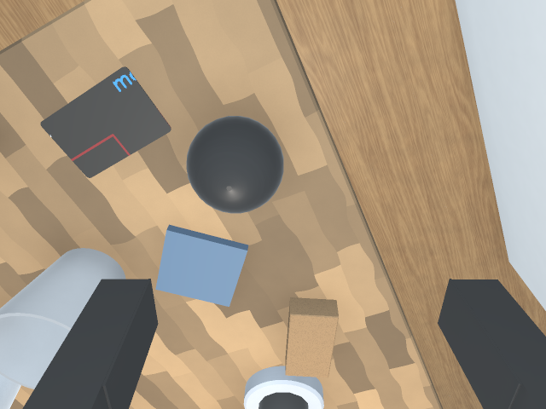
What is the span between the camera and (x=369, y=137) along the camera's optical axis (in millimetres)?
1167

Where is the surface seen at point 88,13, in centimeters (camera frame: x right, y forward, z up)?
(-12.0, 25.6, 12.5)

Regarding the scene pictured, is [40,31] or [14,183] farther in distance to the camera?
[14,183]

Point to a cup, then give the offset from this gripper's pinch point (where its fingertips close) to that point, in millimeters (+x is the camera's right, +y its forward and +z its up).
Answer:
(52, 304), offset (-168, 165, -43)

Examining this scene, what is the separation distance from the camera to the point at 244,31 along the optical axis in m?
0.26

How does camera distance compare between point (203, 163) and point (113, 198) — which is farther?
point (113, 198)

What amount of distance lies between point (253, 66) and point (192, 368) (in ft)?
1.10

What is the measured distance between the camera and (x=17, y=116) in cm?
29.5

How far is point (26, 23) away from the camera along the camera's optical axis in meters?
1.04

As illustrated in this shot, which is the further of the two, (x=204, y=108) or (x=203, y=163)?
(x=204, y=108)

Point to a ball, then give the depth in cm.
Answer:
[235, 164], 23.8 cm

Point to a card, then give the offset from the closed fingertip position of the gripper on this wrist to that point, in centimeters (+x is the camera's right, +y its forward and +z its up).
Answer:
(107, 123), offset (-13.2, 17.5, 9.0)

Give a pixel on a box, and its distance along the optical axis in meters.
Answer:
(310, 336), 0.373 meters

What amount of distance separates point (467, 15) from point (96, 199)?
97.0cm

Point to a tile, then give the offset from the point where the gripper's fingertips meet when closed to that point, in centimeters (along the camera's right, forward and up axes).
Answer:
(200, 266), offset (-7.3, 23.3, -2.6)

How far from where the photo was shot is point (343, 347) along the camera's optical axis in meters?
0.41

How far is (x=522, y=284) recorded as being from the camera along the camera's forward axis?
4.701 feet

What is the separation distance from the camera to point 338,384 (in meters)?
0.45

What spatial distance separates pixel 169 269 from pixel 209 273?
0.119 ft

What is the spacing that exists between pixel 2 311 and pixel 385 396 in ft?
1.29

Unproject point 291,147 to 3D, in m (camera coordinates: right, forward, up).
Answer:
(0.014, 0.299, 0.043)

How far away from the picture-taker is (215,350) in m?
0.42
